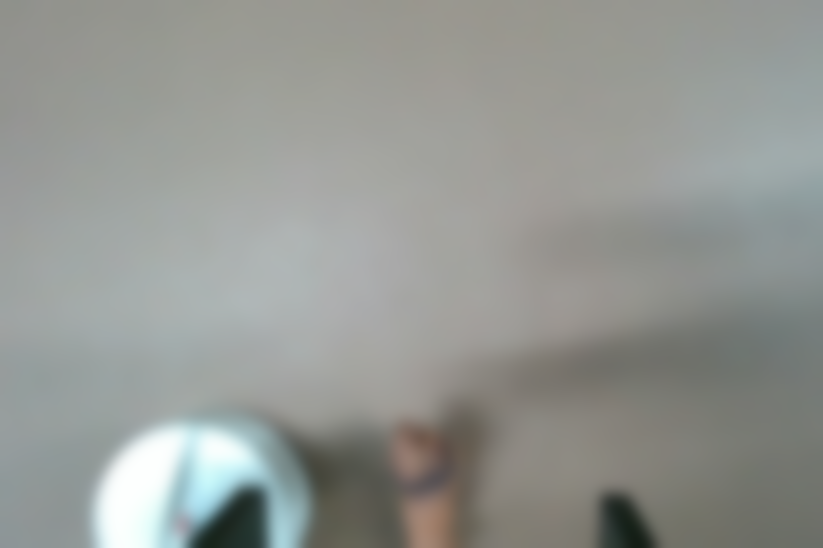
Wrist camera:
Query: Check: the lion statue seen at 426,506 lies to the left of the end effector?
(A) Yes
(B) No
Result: A
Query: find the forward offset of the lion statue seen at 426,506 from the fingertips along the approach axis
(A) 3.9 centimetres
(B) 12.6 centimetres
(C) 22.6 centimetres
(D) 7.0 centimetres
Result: B
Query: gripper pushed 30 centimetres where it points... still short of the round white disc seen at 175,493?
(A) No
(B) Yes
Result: A
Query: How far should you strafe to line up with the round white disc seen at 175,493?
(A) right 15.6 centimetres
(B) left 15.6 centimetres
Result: B
